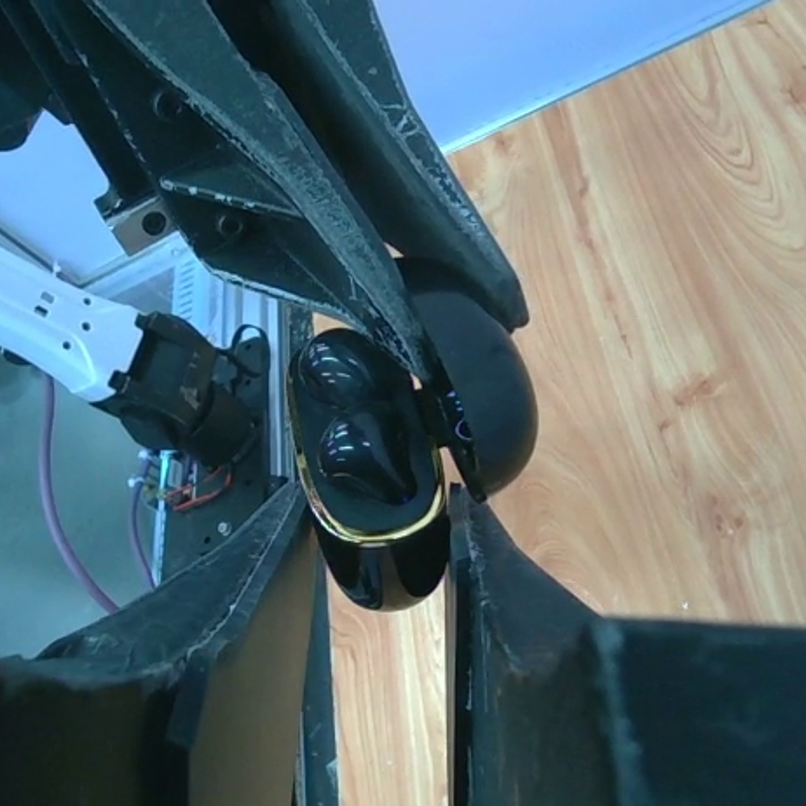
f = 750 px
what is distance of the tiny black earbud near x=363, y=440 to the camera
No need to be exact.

12 cm

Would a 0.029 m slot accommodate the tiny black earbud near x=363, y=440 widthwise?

Yes

